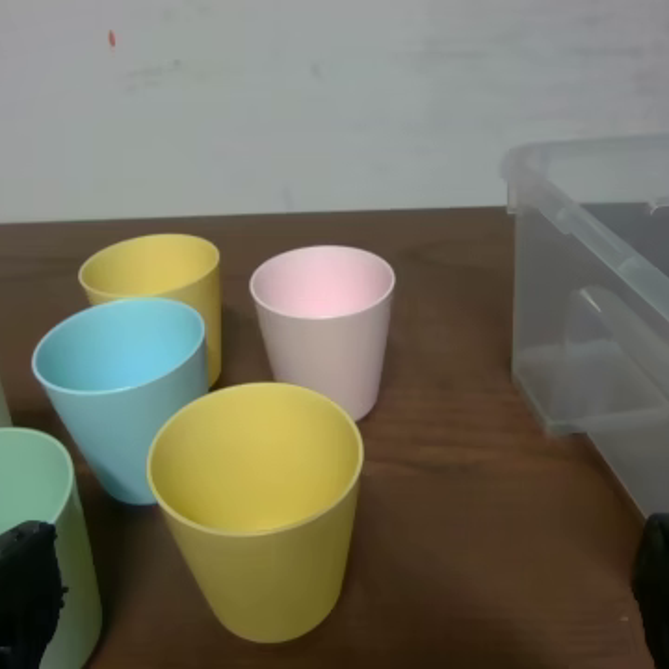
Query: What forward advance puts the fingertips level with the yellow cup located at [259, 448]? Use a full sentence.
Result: Depth-wise, along the approach, the yellow cup located at [259, 448] lies in front of the fingers by 13.5 cm.
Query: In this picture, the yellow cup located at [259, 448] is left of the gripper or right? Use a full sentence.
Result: Compared with the jaws, the yellow cup located at [259, 448] is off to the left.
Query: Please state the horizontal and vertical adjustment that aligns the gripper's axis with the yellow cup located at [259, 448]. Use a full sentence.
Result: The in-plane displacement from the gripper axis to the yellow cup located at [259, 448] amounts to 3.1 cm left and 8.1 cm down.
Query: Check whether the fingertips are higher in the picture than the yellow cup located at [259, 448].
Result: No.
